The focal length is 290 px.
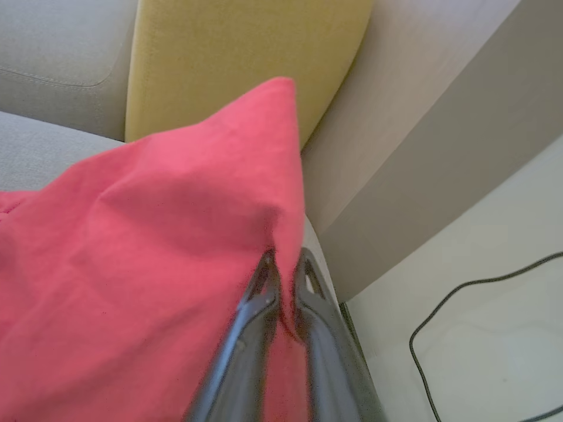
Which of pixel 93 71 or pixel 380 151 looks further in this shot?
pixel 93 71

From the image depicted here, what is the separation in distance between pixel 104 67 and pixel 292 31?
0.352 meters

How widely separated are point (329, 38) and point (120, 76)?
1.253ft

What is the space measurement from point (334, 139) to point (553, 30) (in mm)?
277

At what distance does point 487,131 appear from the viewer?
1.146 ft

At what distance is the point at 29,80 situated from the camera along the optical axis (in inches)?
17.07

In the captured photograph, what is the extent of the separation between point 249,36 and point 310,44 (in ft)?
0.276

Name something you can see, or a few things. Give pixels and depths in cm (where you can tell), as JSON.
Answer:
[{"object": "thin black cable", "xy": [479, 281]}, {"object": "yellow cushion", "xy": [236, 52], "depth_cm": 40.4}]

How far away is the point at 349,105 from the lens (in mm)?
457

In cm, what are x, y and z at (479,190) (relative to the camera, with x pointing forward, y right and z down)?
(42.6, 29.4, -3.0)

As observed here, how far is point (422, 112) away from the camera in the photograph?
340 millimetres

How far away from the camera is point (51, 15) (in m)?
0.526

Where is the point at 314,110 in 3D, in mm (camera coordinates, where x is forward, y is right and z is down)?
(488, 55, -165)

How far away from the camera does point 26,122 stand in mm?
332

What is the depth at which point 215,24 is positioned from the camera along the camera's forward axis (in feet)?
1.247

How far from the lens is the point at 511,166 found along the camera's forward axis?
0.397 m

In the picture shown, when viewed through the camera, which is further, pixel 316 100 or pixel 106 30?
pixel 106 30

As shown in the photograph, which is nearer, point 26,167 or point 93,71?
point 26,167
